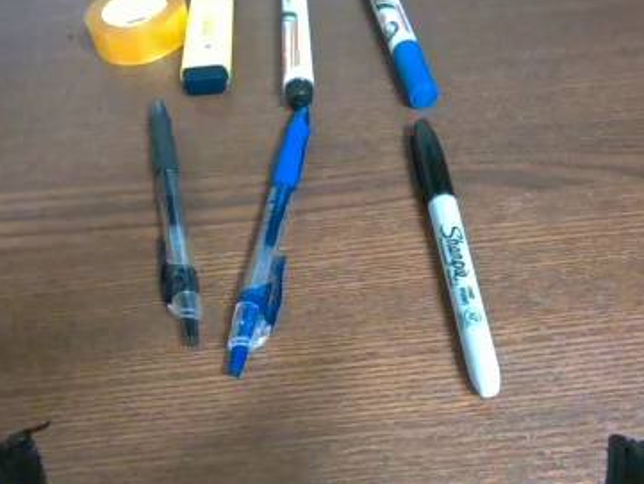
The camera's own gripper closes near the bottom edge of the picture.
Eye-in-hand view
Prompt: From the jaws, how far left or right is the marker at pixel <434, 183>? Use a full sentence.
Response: The side offset from the fingertips to the marker at pixel <434, 183> works out to 0.043 m to the right.

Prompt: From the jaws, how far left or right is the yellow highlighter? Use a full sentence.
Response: The side offset from the fingertips to the yellow highlighter works out to 0.068 m to the left.

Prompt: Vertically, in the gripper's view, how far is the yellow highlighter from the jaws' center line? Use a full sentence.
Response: From the hand camera's perspective, the yellow highlighter is offset from the gripper centerline by 0.045 m up.

